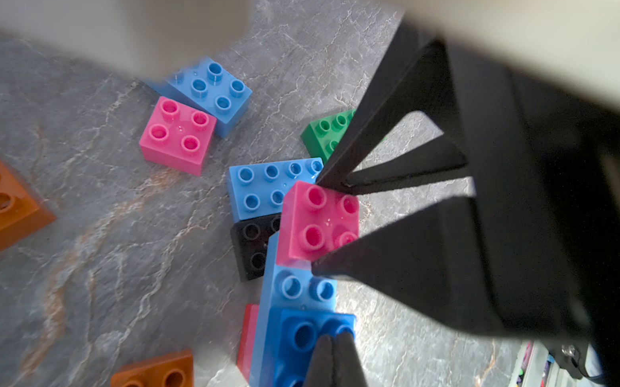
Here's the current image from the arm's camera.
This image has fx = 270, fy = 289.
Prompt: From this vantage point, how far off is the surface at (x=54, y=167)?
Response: 0.151m

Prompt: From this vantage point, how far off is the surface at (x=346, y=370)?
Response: 0.073m

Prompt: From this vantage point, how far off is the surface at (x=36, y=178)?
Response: 0.147m

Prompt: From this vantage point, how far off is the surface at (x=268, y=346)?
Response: 0.100m

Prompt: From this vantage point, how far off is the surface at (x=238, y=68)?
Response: 0.211m

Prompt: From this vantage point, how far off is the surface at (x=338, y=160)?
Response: 0.102m

